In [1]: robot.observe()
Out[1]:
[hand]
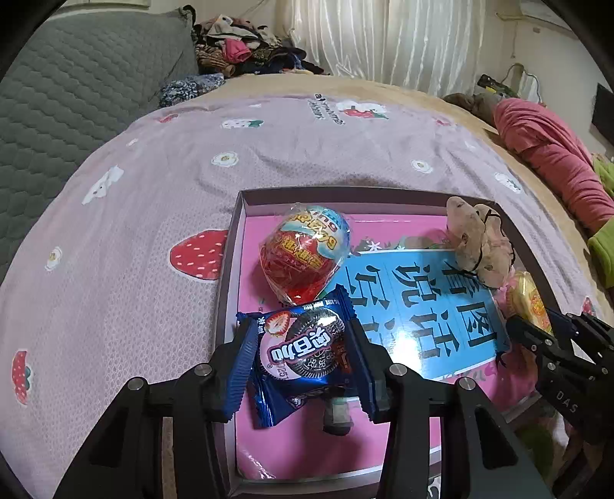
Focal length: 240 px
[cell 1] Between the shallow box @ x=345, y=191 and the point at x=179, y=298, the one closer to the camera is the point at x=179, y=298.
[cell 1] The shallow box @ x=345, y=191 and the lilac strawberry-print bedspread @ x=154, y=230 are 7.7 in apart.
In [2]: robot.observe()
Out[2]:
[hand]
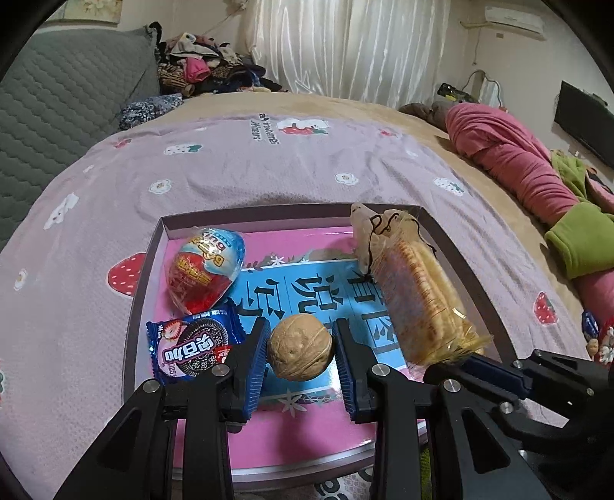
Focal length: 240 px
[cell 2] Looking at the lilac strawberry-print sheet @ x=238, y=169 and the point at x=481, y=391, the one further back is the lilac strawberry-print sheet @ x=238, y=169.
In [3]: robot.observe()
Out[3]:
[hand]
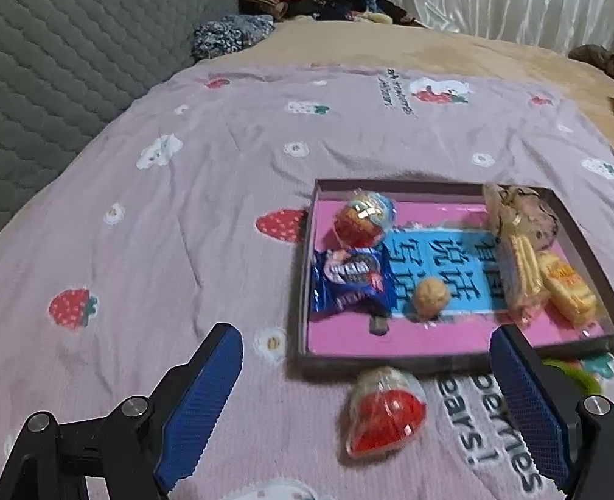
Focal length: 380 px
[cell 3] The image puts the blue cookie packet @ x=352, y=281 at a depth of 12.8 in.
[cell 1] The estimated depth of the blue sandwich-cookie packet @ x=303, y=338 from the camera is 4.8 in.
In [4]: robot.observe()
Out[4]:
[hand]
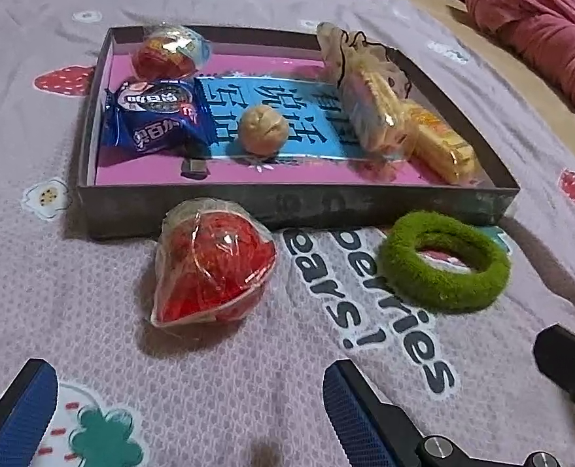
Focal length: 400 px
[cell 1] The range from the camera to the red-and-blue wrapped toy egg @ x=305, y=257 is 5.6 in.
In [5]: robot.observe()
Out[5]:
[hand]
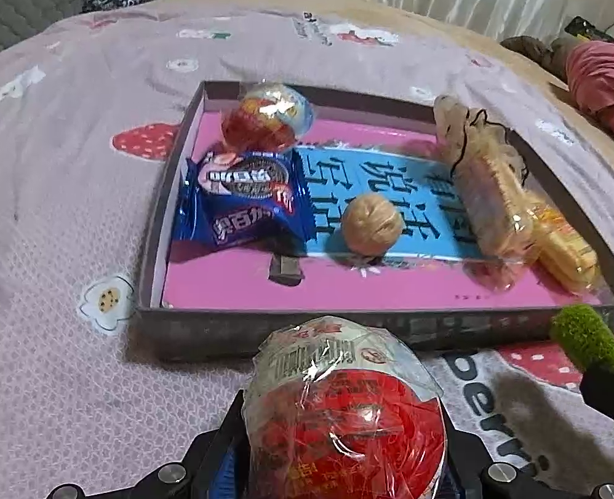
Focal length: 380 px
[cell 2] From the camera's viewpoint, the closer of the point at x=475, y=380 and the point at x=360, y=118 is the point at x=475, y=380.
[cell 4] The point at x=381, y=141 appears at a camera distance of 10.7 in.
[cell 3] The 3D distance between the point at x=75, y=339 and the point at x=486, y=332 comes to 14.9 in.
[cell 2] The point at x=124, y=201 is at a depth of 10.2 in.
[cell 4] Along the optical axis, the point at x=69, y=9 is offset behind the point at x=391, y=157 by 4.5 in.
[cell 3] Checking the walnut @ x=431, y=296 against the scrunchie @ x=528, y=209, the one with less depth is the walnut.
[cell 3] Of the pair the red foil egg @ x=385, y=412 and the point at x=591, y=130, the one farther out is the point at x=591, y=130.
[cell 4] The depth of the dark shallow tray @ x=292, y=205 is 8.8 in.
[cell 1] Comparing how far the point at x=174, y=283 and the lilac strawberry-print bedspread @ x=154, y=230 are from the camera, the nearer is the point at x=174, y=283.
